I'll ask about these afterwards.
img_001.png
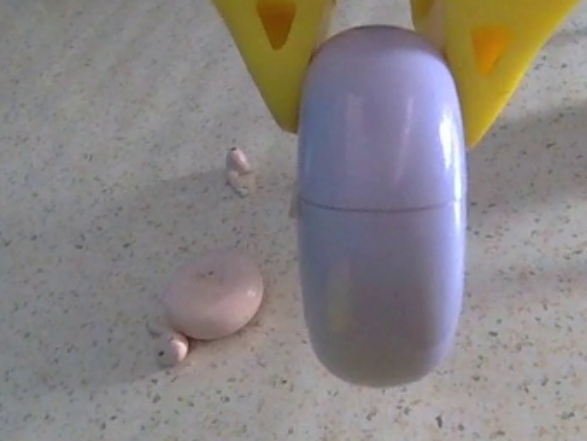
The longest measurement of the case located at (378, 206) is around 4.4 centimeters.
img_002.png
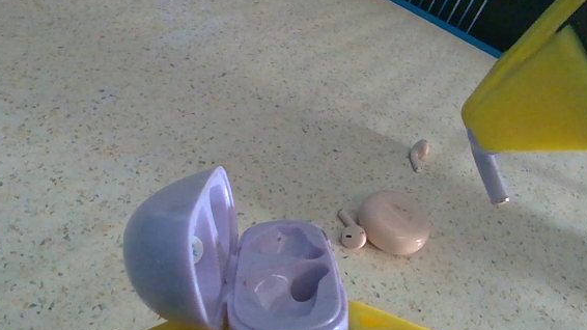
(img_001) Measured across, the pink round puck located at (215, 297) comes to 5.0 centimeters.
